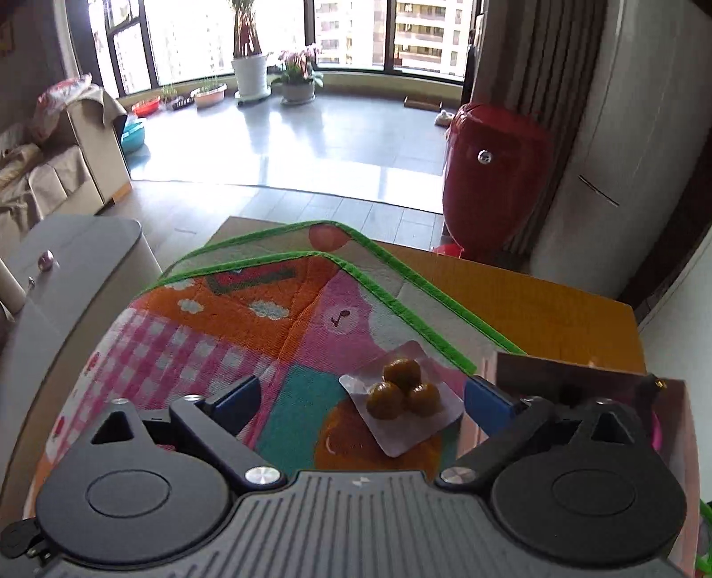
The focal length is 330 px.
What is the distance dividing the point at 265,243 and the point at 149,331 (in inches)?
6.38

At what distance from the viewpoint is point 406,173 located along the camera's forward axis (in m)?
1.552

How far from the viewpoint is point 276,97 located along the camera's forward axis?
7.710 ft

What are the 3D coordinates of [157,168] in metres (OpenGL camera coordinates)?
(-1.263, 0.816, -1.652)

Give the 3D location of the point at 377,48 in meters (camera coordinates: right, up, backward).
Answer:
(0.124, 2.059, -2.134)

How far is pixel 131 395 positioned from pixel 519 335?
36.7 cm

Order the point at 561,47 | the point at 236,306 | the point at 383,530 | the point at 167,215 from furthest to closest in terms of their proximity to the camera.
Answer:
the point at 167,215 → the point at 561,47 → the point at 236,306 → the point at 383,530

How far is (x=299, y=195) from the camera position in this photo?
54.96 inches

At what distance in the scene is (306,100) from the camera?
2.208m

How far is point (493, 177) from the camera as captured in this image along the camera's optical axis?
64.9 cm

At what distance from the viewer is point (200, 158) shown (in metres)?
1.686

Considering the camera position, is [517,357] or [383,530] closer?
[383,530]

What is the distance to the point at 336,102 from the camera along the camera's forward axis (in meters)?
2.200

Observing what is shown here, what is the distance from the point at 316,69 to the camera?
7.570 ft

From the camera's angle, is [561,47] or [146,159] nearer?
[561,47]

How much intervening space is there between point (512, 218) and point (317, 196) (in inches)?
35.59

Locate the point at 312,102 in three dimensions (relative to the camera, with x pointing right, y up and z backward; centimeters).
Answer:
(-38.5, 153.8, -222.4)

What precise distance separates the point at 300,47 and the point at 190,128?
3.681ft

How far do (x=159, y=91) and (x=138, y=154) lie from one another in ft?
4.881

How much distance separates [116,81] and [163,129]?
72.05 inches

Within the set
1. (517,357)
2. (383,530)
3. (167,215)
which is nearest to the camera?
(383,530)

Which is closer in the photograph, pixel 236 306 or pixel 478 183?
pixel 236 306

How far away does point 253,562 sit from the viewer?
0.115 feet
